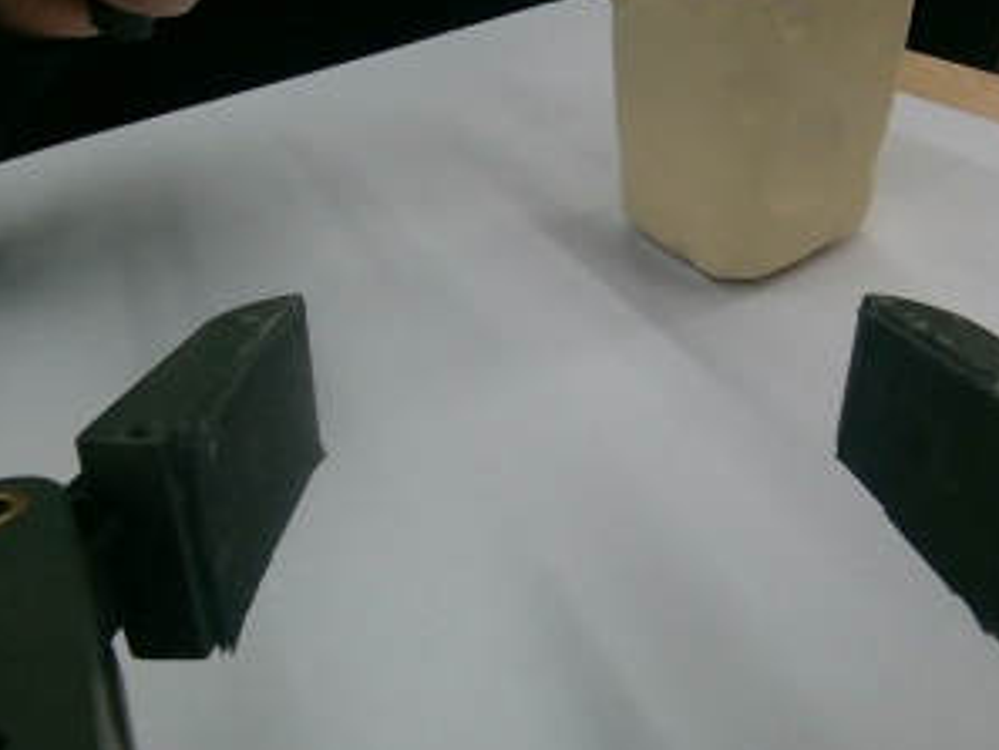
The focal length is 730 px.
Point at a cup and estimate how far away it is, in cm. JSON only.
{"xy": [755, 105], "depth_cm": 23.3}
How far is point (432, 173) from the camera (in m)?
0.390
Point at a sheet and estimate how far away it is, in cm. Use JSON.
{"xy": [533, 519], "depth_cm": 21.5}
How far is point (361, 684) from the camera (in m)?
0.183
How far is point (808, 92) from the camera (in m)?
0.235
